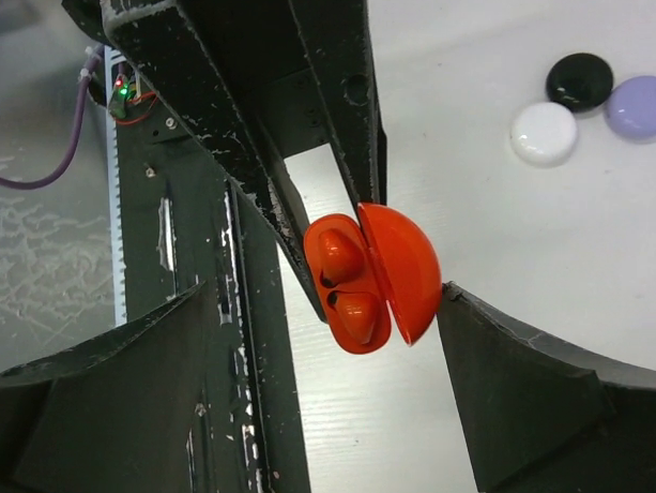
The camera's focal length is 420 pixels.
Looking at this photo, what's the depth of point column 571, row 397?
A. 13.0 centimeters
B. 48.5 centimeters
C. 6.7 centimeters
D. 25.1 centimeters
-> C. 6.7 centimeters
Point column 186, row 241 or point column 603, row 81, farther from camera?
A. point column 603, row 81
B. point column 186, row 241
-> B. point column 186, row 241
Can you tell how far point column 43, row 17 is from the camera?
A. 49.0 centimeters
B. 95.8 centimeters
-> A. 49.0 centimeters
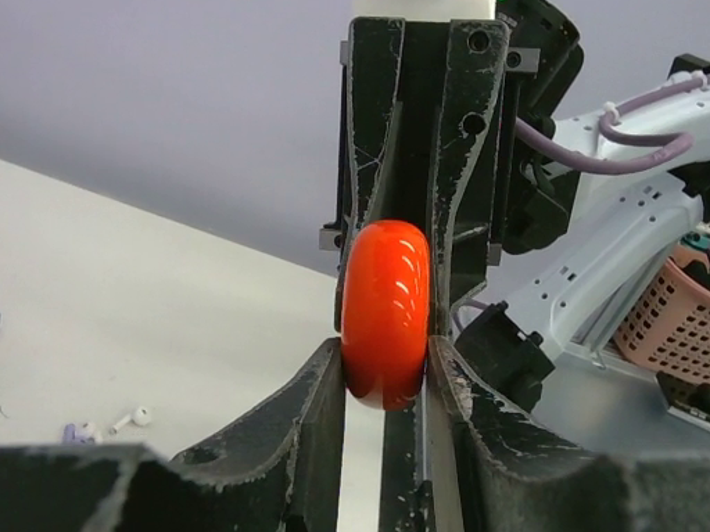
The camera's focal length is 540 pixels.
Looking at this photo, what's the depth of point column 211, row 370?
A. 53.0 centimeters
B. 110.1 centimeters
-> A. 53.0 centimeters
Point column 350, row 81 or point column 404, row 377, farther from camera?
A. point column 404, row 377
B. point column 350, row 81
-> B. point column 350, row 81
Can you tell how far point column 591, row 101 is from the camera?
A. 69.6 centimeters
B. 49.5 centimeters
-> A. 69.6 centimeters
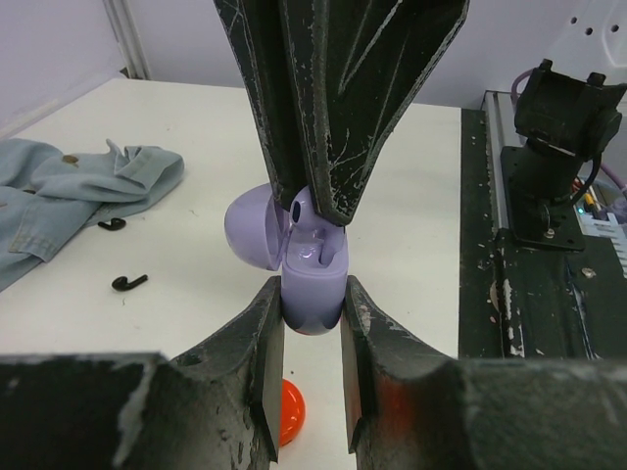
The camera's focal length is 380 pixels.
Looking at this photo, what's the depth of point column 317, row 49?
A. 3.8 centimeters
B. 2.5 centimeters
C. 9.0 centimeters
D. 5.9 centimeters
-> C. 9.0 centimeters
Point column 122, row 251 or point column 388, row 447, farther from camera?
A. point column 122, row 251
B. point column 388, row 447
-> A. point column 122, row 251
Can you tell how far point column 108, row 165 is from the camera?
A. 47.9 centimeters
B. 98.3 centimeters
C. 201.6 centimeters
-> A. 47.9 centimeters
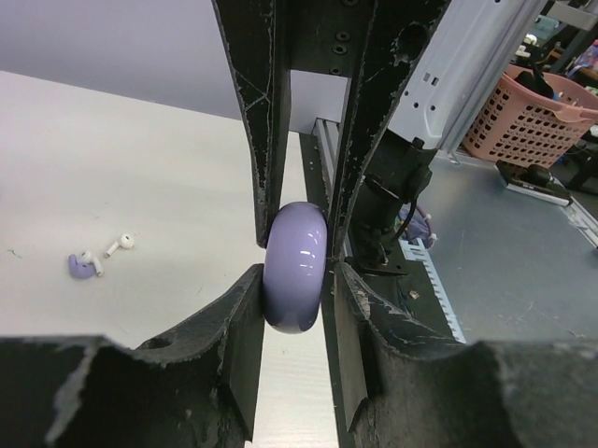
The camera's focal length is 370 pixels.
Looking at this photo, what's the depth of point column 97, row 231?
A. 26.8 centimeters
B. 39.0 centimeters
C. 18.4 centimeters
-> B. 39.0 centimeters
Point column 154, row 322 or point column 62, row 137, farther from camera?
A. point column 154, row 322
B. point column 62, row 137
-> B. point column 62, row 137
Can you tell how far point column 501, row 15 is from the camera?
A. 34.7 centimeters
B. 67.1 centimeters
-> A. 34.7 centimeters
